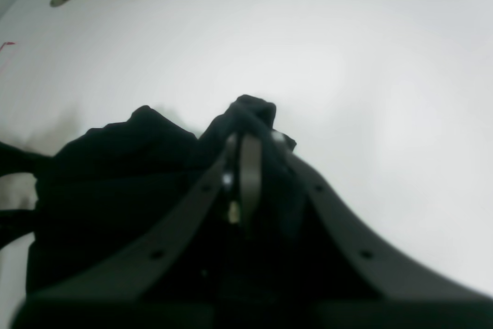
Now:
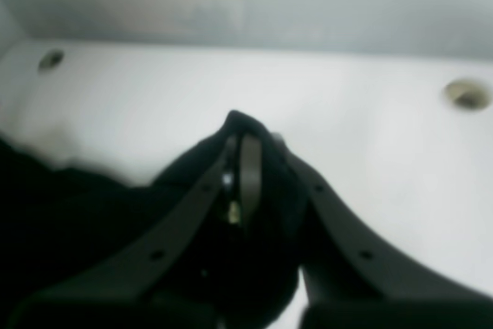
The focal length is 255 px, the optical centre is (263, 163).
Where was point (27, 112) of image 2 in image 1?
[38, 49]
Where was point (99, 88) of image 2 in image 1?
[111, 21]
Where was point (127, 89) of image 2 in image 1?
[142, 22]
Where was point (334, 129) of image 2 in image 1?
[374, 53]
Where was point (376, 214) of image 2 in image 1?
[424, 140]
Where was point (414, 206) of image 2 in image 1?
[468, 131]
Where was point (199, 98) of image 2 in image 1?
[220, 26]
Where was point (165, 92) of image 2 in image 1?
[183, 22]
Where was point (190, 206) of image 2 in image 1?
on the gripper
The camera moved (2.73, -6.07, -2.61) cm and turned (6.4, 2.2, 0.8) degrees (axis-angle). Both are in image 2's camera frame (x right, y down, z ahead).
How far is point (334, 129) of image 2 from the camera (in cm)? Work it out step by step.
In image 1: (374, 53)
Lens distortion: small
Without the rotation = (374, 53) rotated by (-6.4, -2.2, -0.8) degrees = (357, 85)
Disparity in y = 85 - 129 = -44 px
Pixels from centre = 85 - 163 = -78 px
Depth = (focal length * move down - pixels from centre * move ahead) / disparity = (255 * (-6.07) - (-78) * (-2.61)) / (-44) = (-1547.85 - 203.58) / (-44) = -1751.43 / (-44) = 39.8 cm
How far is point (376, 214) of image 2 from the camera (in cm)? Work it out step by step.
In image 1: (424, 140)
Lens distortion: small
Without the rotation = (424, 140) rotated by (-6.4, -2.2, -0.8) degrees = (410, 167)
Disparity in y = 167 - 214 = -47 px
Pixels from centre = 167 - 163 = 4 px
Depth = (focal length * move down - pixels from centre * move ahead) / disparity = (255 * (-6.07) - 4 * (-2.61)) / (-47) = (-1547.85 - (-10.44)) / (-47) = -1537.41 / (-47) = 32.7 cm
